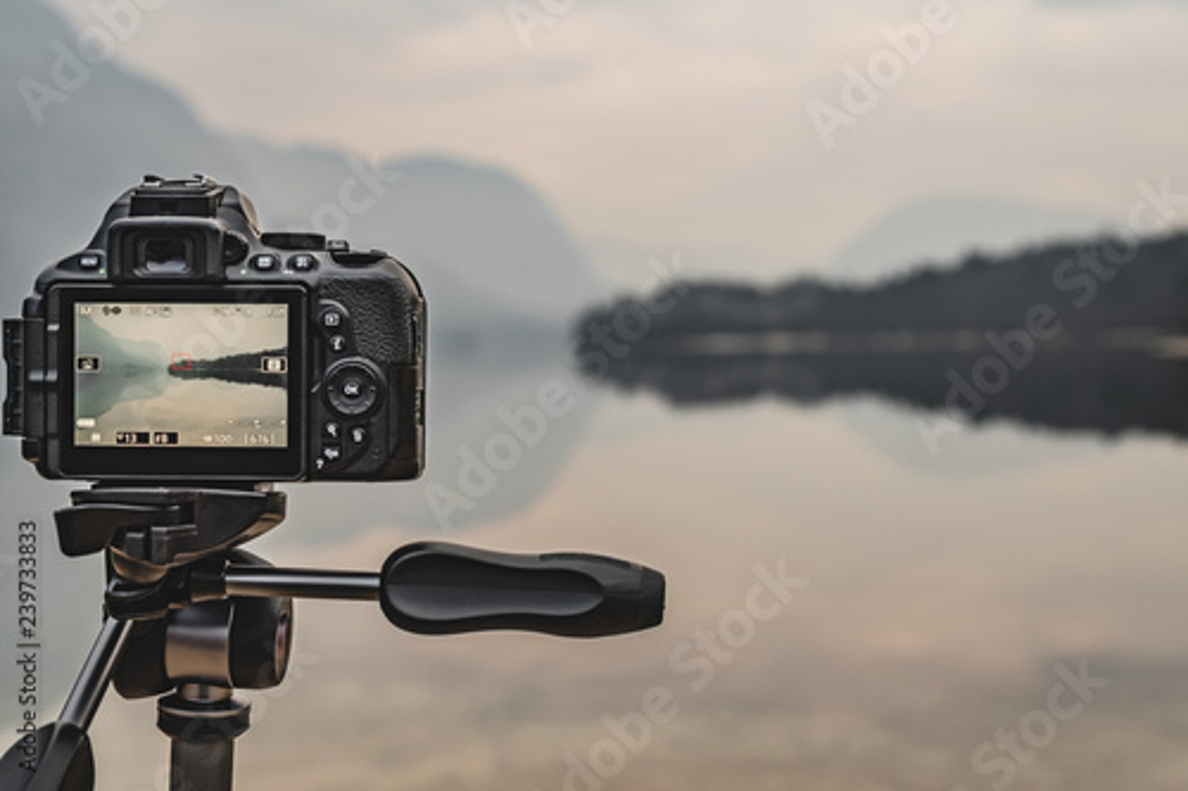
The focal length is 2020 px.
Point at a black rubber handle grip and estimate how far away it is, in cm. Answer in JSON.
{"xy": [516, 592], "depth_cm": 63.5}
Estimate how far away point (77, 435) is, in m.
0.639
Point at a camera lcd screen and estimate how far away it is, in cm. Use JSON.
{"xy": [181, 376], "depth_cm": 63.5}
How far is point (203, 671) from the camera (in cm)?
66.5
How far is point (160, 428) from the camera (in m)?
0.638
